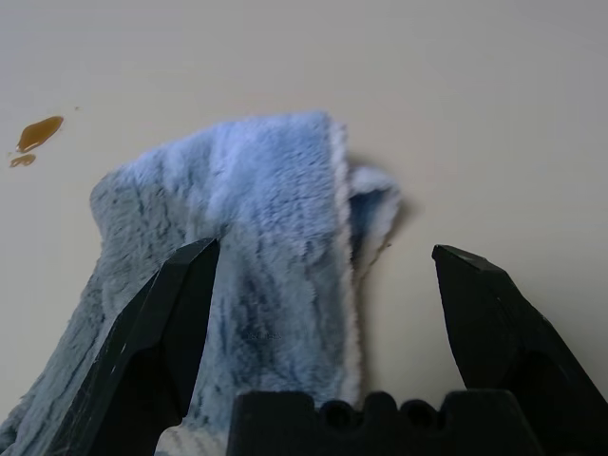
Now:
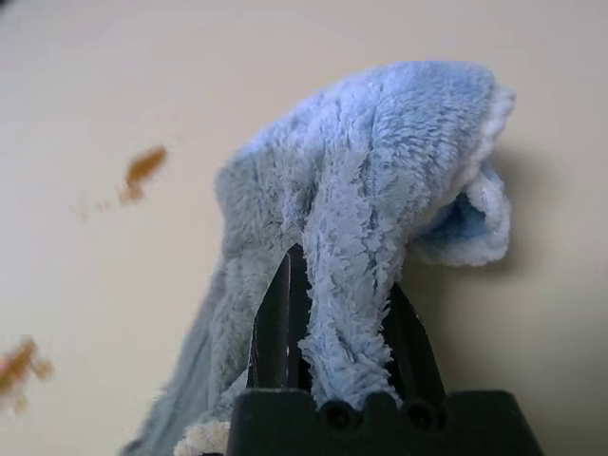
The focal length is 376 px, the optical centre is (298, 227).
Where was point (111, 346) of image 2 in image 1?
out of view
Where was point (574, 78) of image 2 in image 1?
[380, 115]
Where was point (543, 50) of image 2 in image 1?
[366, 89]
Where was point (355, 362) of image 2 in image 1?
moved
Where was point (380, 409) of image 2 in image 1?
on the gripper
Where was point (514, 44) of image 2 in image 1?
[348, 81]
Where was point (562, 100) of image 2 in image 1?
[369, 132]
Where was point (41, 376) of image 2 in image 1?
out of view
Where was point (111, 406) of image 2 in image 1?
out of view
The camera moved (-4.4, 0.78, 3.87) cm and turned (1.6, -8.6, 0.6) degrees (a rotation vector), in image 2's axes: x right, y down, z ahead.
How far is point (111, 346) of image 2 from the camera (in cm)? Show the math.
In image 1: out of view, so can't triangulate
Estimated depth ≈ 17.7 cm
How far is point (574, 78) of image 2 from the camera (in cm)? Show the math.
In image 1: (380, 115)
Lens distortion: small
Corrected for the turn = (380, 115) rotated by (-1.6, 8.6, -0.6) degrees = (439, 120)
Shift in x = 439 - 574 = -135 px
Pixels from centre = 439 - 298 = 141 px
Depth = (focal length × move right - pixels from centre × move ahead) / shift = (376 × (-4.4) - 141 × 3.87) / (-135) = (-1654.4 - 545.67) / (-135) = -2200.07 / (-135) = 16.3 cm
